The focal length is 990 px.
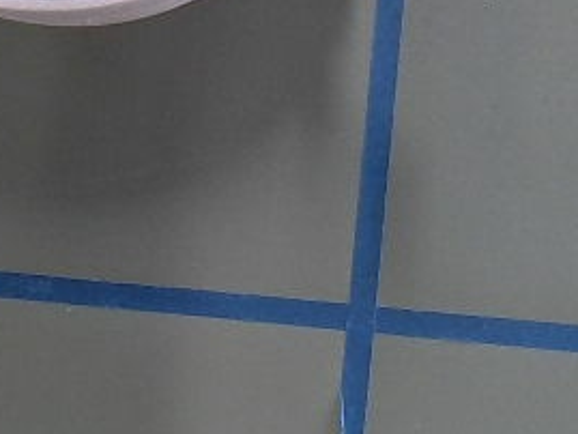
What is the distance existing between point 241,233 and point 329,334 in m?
0.050

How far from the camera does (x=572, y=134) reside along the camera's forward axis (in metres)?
0.384

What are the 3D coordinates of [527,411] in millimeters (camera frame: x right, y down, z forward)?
(87, 71, 372)

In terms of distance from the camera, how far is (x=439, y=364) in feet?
1.220

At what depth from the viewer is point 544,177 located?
382mm

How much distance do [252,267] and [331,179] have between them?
0.146 feet

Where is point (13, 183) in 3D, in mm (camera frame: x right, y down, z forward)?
(-104, -13, 371)

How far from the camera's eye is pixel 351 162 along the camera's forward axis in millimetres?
379

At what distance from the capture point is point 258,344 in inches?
14.52

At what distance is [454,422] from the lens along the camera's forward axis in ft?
1.213

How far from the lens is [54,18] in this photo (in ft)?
0.970

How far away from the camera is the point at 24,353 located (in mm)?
364

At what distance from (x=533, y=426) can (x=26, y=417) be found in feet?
0.614

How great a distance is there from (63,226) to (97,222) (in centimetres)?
1.3

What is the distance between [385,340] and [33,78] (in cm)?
16.6

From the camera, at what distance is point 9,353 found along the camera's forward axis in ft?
1.193

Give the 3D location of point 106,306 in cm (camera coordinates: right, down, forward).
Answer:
(-6.9, 3.3, 36.8)

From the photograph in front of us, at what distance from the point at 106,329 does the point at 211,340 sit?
0.131ft
